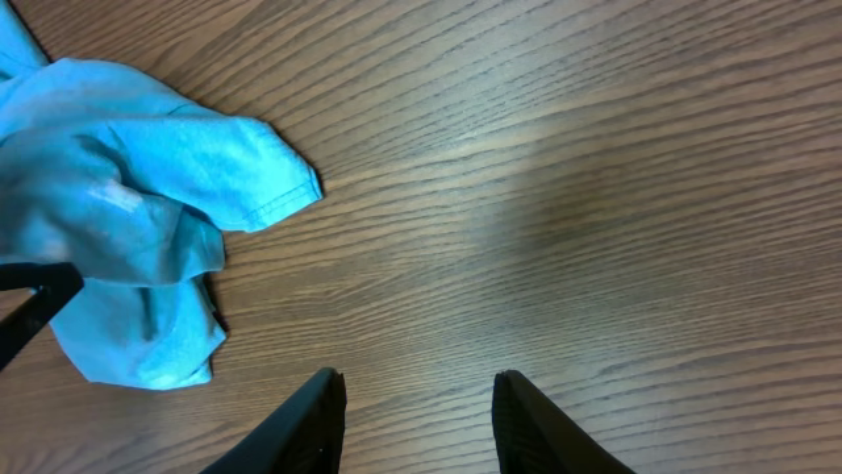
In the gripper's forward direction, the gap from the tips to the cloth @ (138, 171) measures 194 millimeters.
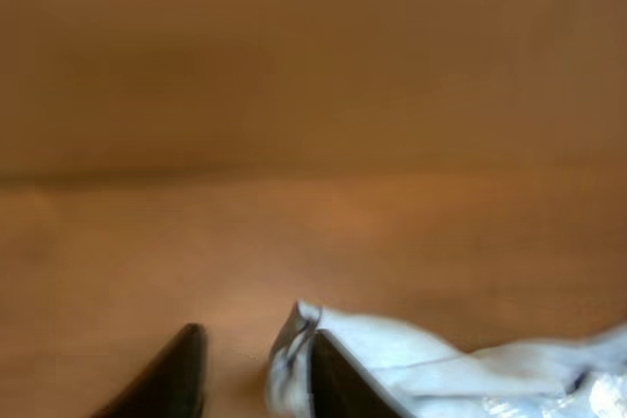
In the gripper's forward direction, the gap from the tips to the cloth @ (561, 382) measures 172 millimeters.
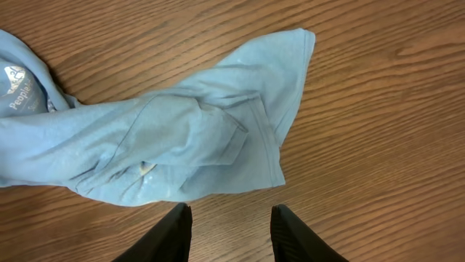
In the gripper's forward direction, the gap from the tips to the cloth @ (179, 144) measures 135 millimeters.
